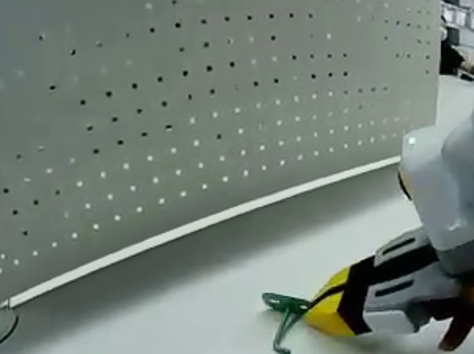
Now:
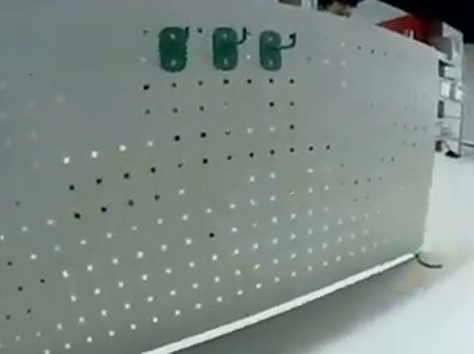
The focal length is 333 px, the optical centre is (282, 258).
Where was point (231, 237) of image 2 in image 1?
[234, 118]
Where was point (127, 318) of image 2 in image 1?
[133, 202]
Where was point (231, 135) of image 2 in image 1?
[231, 22]
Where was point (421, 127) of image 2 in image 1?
[425, 26]
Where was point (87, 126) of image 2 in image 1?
[90, 21]
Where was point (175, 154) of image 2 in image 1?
[175, 40]
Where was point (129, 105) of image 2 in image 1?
[130, 0]
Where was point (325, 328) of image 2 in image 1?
[332, 210]
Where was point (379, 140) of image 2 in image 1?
[380, 33]
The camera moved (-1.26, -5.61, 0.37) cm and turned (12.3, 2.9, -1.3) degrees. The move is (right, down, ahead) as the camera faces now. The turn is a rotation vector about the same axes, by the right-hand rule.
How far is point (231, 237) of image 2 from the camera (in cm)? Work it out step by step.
Match in image 1: (234, 118)
Lens distortion: too large to triangulate
Depth ≈ 35.2 cm
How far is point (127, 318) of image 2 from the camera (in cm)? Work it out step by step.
Match in image 1: (133, 202)
Lens distortion: too large to triangulate
Depth ≈ 31.6 cm
